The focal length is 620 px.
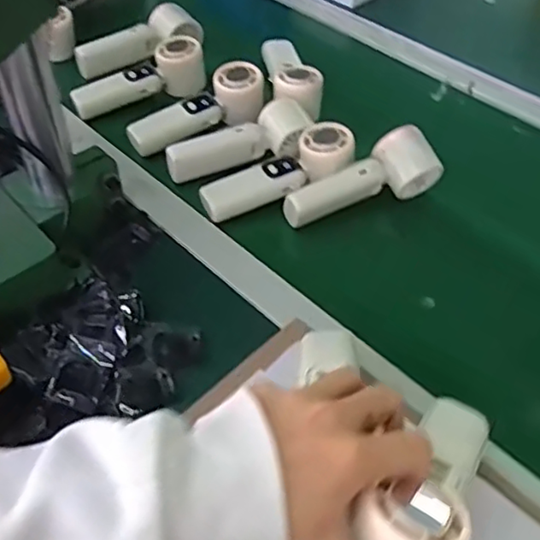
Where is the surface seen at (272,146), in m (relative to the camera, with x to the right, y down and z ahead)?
(0.003, -0.135, 0.669)

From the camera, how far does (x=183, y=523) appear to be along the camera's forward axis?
0.279m

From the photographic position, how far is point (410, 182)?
0.620 m

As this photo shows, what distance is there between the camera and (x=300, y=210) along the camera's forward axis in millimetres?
595

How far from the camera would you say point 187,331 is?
51.8cm

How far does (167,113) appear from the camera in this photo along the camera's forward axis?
67.4 centimetres

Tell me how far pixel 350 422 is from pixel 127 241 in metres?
0.334

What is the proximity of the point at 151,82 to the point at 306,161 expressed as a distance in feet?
0.783

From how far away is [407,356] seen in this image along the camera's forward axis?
68.9cm

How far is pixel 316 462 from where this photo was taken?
299 mm

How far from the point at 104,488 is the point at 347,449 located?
11.6cm

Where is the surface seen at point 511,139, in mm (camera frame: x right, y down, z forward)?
(279, -151, 717)

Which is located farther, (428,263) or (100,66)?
(100,66)

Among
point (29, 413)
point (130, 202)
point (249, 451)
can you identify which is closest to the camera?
point (249, 451)

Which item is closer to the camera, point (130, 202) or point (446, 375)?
point (130, 202)

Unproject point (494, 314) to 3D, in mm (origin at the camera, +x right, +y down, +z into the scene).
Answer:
(243, 48, 677)

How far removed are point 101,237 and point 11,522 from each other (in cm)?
33.4

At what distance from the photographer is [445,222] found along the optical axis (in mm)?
662

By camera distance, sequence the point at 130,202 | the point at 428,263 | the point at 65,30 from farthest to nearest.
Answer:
the point at 65,30, the point at 428,263, the point at 130,202

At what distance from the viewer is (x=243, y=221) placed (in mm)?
618

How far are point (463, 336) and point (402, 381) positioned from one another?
0.243 m

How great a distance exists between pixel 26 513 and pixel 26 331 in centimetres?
24.8

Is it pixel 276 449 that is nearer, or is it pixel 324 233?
pixel 276 449
